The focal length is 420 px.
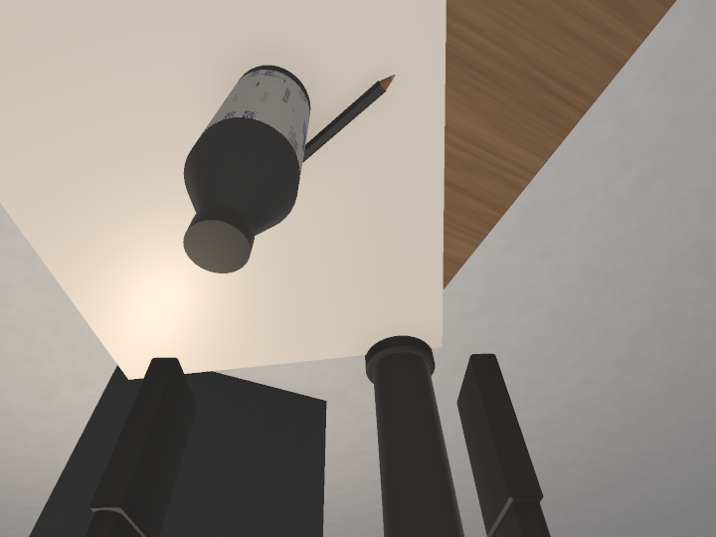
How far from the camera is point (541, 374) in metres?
1.695

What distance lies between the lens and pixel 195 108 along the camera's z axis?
35.6cm

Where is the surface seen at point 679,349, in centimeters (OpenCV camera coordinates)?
(123.5, 31.1, 163.0)

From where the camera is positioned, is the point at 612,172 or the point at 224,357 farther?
the point at 612,172

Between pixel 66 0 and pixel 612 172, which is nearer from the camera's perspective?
pixel 66 0

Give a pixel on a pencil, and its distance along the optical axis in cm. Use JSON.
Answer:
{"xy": [347, 116], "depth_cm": 35.4}

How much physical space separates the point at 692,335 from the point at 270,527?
163.4cm

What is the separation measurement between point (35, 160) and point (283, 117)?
266mm

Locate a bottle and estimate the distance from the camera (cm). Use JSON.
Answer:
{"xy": [246, 167], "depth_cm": 21.5}

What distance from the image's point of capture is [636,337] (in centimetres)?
157.9

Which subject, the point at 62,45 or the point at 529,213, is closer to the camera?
the point at 62,45

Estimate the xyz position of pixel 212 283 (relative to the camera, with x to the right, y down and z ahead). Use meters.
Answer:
(-0.162, 0.017, 0.473)

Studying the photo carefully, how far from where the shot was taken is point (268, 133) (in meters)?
0.235

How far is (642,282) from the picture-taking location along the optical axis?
1411 mm

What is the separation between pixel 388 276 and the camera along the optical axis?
47.6 cm

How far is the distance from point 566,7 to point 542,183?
0.919 meters

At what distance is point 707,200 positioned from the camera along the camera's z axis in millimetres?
1222

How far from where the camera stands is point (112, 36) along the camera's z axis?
0.321 metres

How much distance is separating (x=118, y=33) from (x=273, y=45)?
11.5 cm
